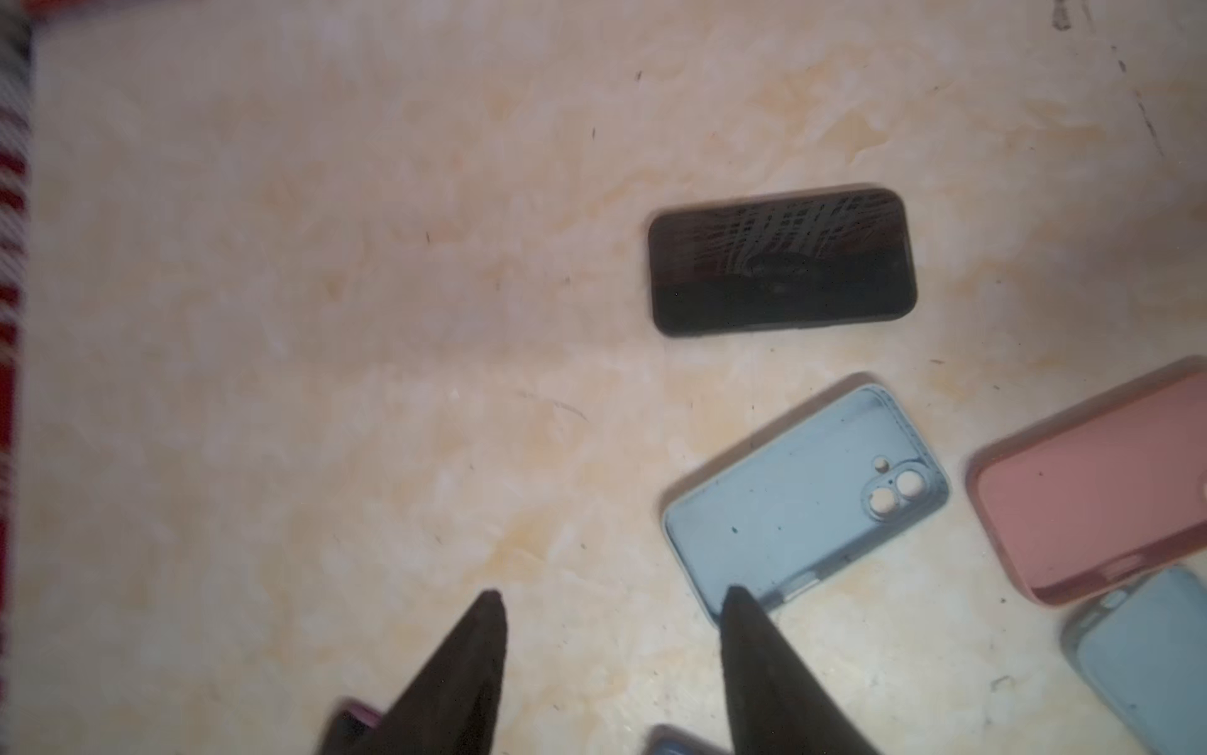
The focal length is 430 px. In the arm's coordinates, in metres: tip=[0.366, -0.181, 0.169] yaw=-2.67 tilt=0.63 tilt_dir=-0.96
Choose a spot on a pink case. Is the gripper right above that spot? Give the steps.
Pink case: at (1087, 494)
Where the gripper would land: (635, 510)
Error right in the picture ≈ 0.243 m
Error up in the picture ≈ 0.011 m
Picture right, in the arm's axes = (cos(yaw), sin(yaw)) = (cos(-2.67), sin(-2.67)) = (-0.891, -0.454)
Picture up, in the arm's axes = (-sin(yaw), cos(yaw)) = (0.454, -0.891)
Move = error right × picture right + error up × picture up = 0.243 × (-0.891, -0.454) + 0.011 × (0.454, -0.891) = (-0.212, -0.120) m
Target = tip + move = (0.366, -0.181) + (-0.212, -0.120) = (0.154, -0.301) m
Distance to move = √((-0.212)² + (-0.120)²) = 0.244 m
Lined up (within 0.02 m)? 0.244 ≥ 0.02, so no
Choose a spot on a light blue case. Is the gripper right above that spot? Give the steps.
Light blue case: at (781, 520)
Where the gripper would land: (635, 510)
Error right in the picture ≈ 0.084 m
Error up in the picture ≈ -0.003 m
Picture right, in the arm's axes = (cos(yaw), sin(yaw)) = (cos(-2.67), sin(-2.67)) = (-0.891, -0.454)
Picture up, in the arm's axes = (-sin(yaw), cos(yaw)) = (0.454, -0.891)
Move = error right × picture right + error up × picture up = 0.084 × (-0.891, -0.454) + (-0.003) × (0.454, -0.891) = (-0.076, -0.035) m
Target = tip + move = (0.366, -0.181) + (-0.076, -0.035) = (0.290, -0.216) m
Distance to move = √((-0.076)² + (-0.035)²) = 0.084 m
Lined up (within 0.02 m)? 0.084 ≥ 0.02, so no
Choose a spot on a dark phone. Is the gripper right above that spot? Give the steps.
Dark phone: at (794, 260)
Where the gripper would land: (635, 510)
Error right in the picture ≈ 0.095 m
Error up in the picture ≈ 0.137 m
Picture right, in the arm's axes = (cos(yaw), sin(yaw)) = (cos(-2.67), sin(-2.67)) = (-0.891, -0.454)
Picture up, in the arm's axes = (-sin(yaw), cos(yaw)) = (0.454, -0.891)
Move = error right × picture right + error up × picture up = 0.095 × (-0.891, -0.454) + 0.137 × (0.454, -0.891) = (-0.022, -0.165) m
Target = tip + move = (0.366, -0.181) + (-0.022, -0.165) = (0.344, -0.346) m
Distance to move = √((-0.022)² + (-0.165)²) = 0.166 m
Lined up (within 0.02 m)? 0.166 ≥ 0.02, so no
